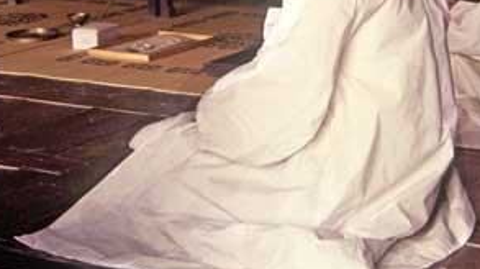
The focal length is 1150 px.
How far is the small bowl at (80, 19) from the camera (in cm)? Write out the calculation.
Edge pixels: (67, 17), (91, 15)
Real span ≈ 12.9 cm
Apparent span = √((91 − 67)² + (17 − 15)²) = 24 px
Depth = focal length × real span ÷ apparent span = 1150 × 12.9 ÷ 24 = 618.1 cm
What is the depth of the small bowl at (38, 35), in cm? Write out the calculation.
Edge pixels: (5, 36), (64, 33)
Real span ≈ 31.4 cm
Apparent span = √((64 − 5)² + (36 − 33)²) = 59 px
Depth = focal length × real span ÷ apparent span = 1150 × 31.4 ÷ 59 = 612.0 cm
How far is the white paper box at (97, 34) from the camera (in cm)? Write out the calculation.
Edge pixels: (71, 40), (118, 27)
Real span ≈ 24.7 cm
Apparent span = √((118 − 71)² + (40 − 27)²) = 49 px
Depth = focal length × real span ÷ apparent span = 1150 × 24.7 ÷ 49 = 579.7 cm
